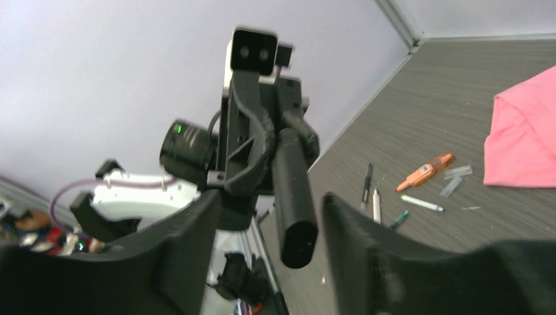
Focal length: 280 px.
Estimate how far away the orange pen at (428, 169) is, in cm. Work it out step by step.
Actual size ≈ 11.6 cm
Endpoints: (396, 191), (452, 154)
Apparent size = √((452 − 396)² + (191 − 154)²) = 67 px
Depth = focal length × actual size ÷ apparent size = 280 × 11.6 ÷ 67 = 48.5 cm
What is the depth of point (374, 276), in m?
0.070
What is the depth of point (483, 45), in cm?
60.7
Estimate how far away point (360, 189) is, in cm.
63.0
